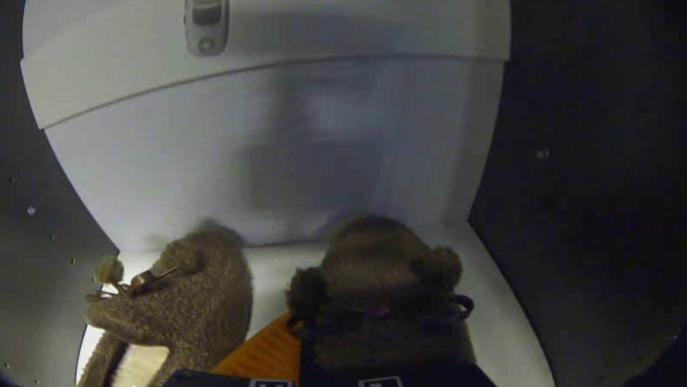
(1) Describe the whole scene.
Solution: Two fuzzy brown slippers with pom-poms and bows sit on a white surface, in front of a pale upright panel with a faint picture near its top. Dark panels stand on the left and right. An orange ridged piece and dark parts, probably the gripper's, show at the bottom edge.
(2) How far does the camera sit from the spot @ 517,347? Report lengths in inches. Reply in plain English.
Solution: I'd say 4.7 in.
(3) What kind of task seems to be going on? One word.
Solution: Packing
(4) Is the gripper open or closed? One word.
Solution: Open
